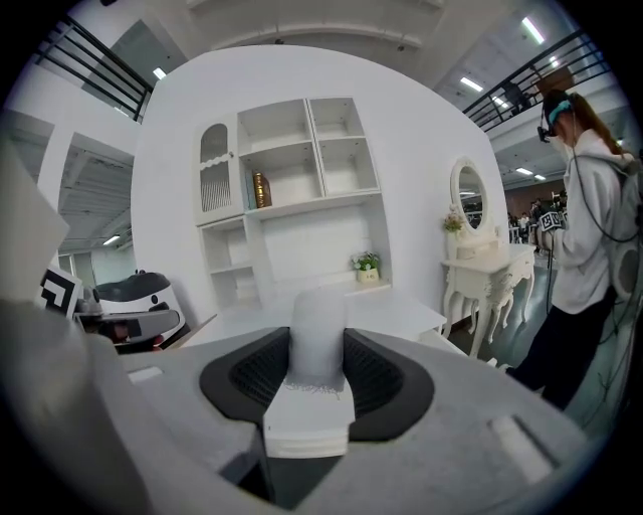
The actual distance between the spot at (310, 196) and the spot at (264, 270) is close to 52.7 cm.
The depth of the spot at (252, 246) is 72.6 cm.
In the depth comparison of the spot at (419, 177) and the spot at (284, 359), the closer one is the spot at (284, 359).
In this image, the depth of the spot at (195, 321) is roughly 97.8 cm.
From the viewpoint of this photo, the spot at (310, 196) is 91.6 cm away.
